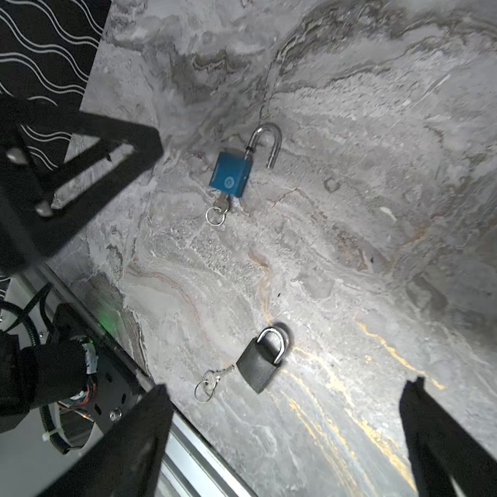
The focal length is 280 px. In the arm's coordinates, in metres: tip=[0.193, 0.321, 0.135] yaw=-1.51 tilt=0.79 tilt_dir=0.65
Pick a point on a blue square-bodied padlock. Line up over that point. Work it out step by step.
Blue square-bodied padlock: at (229, 174)
Where the gripper would land: (367, 341)
Error right in the image ≈ -0.118 m
Error up in the image ≈ 0.138 m
Image right, in the arm's axes = (cos(yaw), sin(yaw)) = (cos(-1.51), sin(-1.51)) = (0.061, -0.998)
Image up, in the arm's axes = (-sin(yaw), cos(yaw)) = (0.998, 0.061)
Move = error right * image right + error up * image up = -0.118 * (0.061, -0.998) + 0.138 * (0.998, 0.061) = (0.131, 0.126) m
Goal = tip + move = (0.193, 0.321) + (0.131, 0.126) = (0.324, 0.447) m
Length of the move = sqrt(0.131^2 + 0.126^2) = 0.182 m
Lined up before moving (within 0.02 m)? 0.182 >= 0.02, so no
